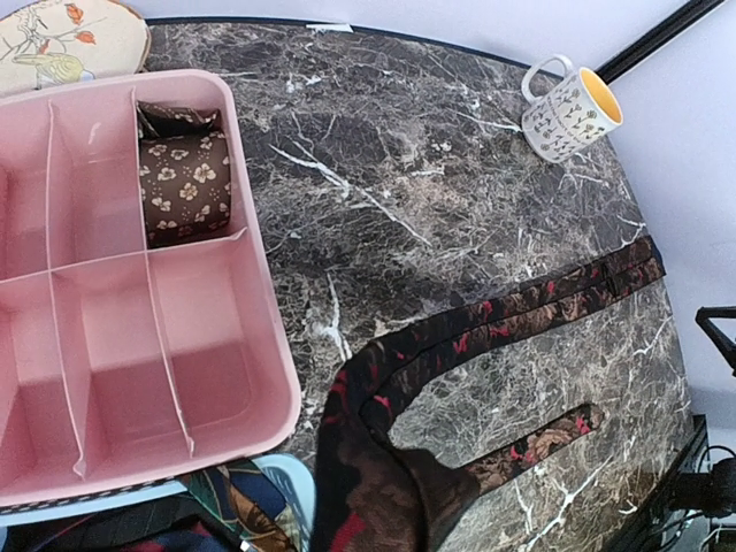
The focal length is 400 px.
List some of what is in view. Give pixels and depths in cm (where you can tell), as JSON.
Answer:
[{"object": "pink tray", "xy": [259, 288], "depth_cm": 21.1}, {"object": "rolled brown flowered tie", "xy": [184, 184]}]

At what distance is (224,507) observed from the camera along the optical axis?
5.89 inches

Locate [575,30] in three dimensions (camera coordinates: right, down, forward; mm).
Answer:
(370, -421, 510)

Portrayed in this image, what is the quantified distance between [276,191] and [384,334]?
14.6 cm

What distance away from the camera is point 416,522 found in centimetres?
13.6

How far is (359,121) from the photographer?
371 millimetres

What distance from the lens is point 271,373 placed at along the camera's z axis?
22.1 centimetres

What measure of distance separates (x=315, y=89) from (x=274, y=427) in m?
0.314

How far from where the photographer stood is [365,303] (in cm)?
32.0

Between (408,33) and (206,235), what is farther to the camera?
(408,33)

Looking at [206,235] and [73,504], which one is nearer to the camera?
[73,504]

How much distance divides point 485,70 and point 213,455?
56.6cm

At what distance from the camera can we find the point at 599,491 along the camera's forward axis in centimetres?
37.4

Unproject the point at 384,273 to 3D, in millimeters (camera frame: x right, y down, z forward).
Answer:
(22, -4, 334)

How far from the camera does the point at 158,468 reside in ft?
0.518

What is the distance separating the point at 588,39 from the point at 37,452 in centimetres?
90.6

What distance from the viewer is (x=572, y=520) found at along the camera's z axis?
0.067 meters

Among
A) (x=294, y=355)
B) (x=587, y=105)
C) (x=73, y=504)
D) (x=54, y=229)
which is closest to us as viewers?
(x=73, y=504)
